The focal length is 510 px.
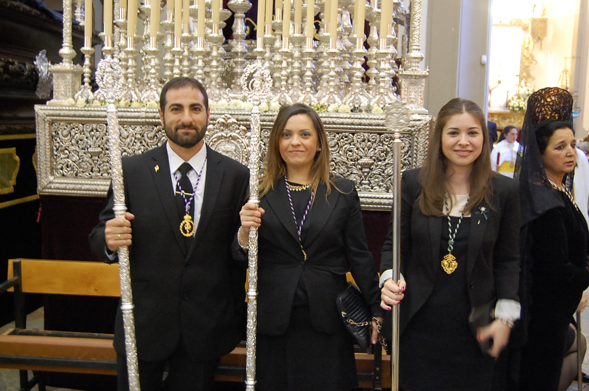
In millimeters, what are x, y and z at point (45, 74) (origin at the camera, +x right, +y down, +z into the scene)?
(-2254, -1092, 4570)

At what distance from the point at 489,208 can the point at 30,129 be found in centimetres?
432

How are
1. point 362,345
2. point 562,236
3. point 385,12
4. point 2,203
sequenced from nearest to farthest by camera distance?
point 362,345, point 562,236, point 385,12, point 2,203

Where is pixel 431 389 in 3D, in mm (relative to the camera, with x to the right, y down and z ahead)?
(580, 824, 2143)

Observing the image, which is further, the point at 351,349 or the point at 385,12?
the point at 385,12

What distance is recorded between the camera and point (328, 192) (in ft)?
7.23

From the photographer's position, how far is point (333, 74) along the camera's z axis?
3314 mm

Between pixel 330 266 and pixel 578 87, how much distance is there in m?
11.4

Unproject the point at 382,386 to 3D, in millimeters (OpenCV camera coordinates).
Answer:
(480, 1042, 2748)

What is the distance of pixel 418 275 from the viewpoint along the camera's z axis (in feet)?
7.13

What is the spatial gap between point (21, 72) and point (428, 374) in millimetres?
4231

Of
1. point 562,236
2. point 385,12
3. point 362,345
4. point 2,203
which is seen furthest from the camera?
point 2,203

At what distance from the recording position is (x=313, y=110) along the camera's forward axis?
2295 mm

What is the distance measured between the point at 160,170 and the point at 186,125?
23 cm

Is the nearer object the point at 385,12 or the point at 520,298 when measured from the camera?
the point at 520,298

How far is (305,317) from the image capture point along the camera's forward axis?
2.14 metres

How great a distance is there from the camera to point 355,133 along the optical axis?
3217mm

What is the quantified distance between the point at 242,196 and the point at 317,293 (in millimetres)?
543

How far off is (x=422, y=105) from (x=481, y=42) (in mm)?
5718

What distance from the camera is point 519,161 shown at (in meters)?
2.68

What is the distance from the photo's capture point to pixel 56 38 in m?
5.38

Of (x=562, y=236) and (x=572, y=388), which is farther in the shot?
(x=572, y=388)

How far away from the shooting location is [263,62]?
3.47 m
